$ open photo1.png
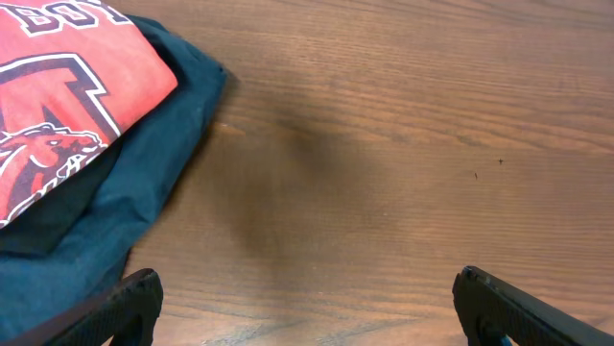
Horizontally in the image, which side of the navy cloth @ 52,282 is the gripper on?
right

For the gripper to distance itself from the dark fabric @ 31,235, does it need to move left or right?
right

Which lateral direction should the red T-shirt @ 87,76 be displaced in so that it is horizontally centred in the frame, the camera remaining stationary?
right

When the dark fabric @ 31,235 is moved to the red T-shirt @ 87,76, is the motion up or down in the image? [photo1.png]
up

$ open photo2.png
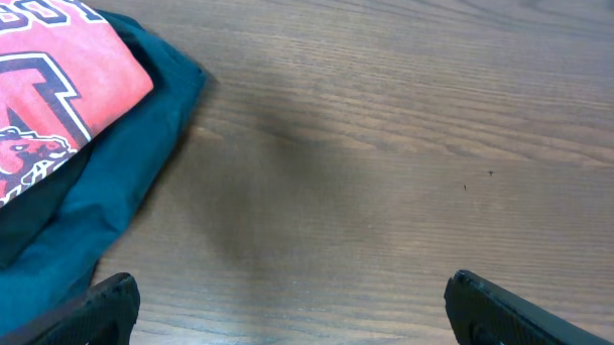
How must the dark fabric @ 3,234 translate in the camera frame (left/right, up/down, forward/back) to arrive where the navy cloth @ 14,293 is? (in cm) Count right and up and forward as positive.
+1.0, -3.7, -0.3

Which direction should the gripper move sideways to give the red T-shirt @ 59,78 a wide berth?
right

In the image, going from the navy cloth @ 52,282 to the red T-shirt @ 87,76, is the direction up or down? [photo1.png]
up

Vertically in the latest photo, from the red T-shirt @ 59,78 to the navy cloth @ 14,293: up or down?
down

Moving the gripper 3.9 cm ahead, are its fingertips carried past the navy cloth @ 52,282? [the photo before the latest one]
no

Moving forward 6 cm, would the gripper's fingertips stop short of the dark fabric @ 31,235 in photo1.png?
yes

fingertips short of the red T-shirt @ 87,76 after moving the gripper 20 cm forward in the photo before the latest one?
no

